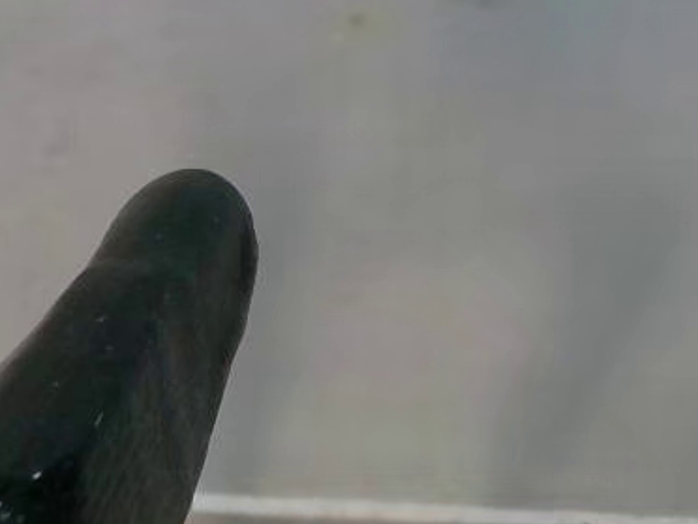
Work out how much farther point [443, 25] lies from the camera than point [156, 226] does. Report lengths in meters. 0.38 meters.
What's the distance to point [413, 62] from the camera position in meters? 0.49 meters.
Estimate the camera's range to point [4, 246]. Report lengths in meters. 0.62 meters.
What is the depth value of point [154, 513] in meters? 0.07 meters.
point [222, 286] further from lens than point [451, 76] No.
